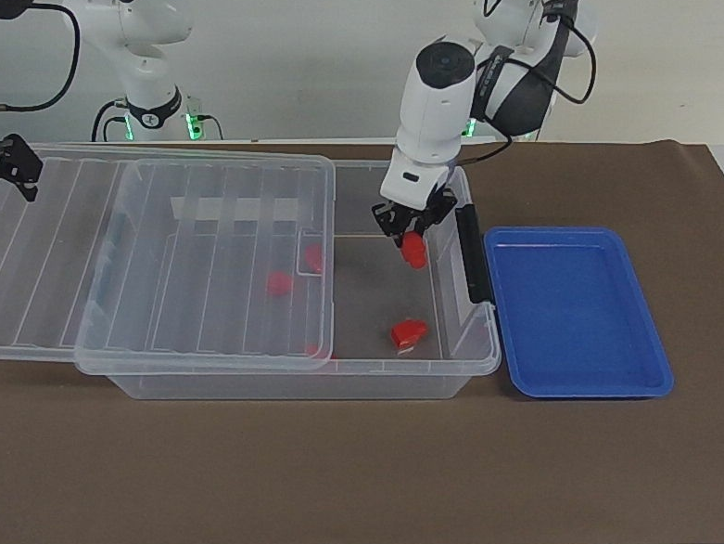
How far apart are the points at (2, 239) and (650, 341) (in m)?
1.05
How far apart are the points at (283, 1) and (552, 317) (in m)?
1.17
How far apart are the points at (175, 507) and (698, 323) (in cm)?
92.4
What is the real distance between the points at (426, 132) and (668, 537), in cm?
66.4
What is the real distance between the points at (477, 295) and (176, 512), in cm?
53.3
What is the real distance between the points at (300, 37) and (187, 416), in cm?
125.2
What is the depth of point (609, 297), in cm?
102.4
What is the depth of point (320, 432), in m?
0.88
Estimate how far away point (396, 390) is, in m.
0.92
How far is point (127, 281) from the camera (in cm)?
82.3
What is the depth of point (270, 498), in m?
0.82
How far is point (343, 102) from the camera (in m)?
1.95
